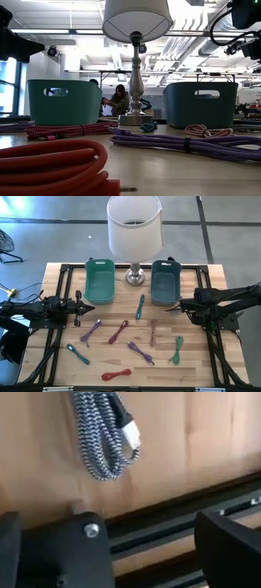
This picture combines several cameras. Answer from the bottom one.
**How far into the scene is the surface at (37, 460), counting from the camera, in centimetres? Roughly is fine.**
The range from the camera to the surface at (37, 460) is 20 centimetres.

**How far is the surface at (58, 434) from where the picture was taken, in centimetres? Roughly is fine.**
The surface at (58, 434) lies at roughly 20 centimetres from the camera.

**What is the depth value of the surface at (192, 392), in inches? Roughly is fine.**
Looking through the camera, the surface at (192, 392) is about 9 inches away.

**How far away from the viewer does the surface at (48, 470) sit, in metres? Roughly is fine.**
Seen from the camera, the surface at (48, 470) lies at a depth of 0.21 metres.

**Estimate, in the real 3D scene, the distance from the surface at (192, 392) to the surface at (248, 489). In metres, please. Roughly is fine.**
Straight-line distance, the surface at (192, 392) to the surface at (248, 489): 0.09 metres.

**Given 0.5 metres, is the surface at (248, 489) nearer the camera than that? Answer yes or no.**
Yes

